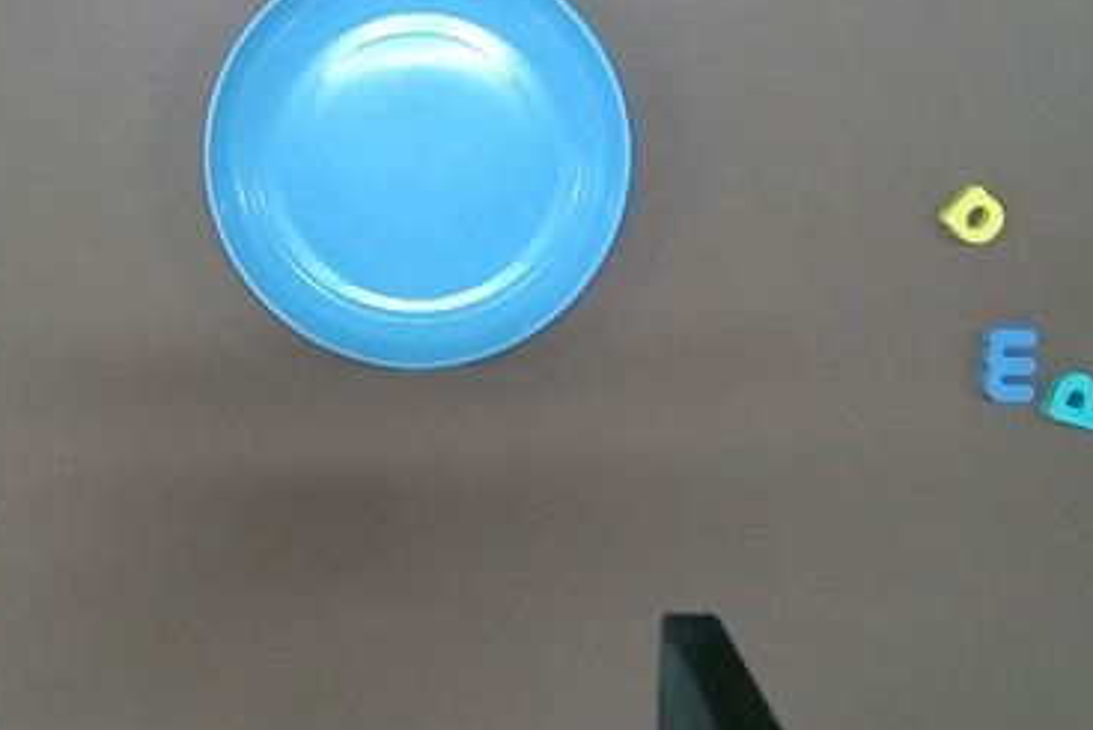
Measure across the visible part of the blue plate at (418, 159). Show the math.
Actual size ≈ 19.7 cm
Edge pixels: (206, 156), (629, 156)
Size in pixels = 629 - 206 = 423 px
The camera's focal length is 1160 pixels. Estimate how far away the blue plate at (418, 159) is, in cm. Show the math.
Depth = focal length · actual size / size in pixels = 1160 · 19.7 / 423 = 54.0 cm
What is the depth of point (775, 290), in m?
0.567
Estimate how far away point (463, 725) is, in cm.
58.6
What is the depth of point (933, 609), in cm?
58.0
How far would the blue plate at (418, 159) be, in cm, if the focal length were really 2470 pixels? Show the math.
Depth = focal length · actual size / size in pixels = 2470 · 19.7 / 423 = 115.0 cm
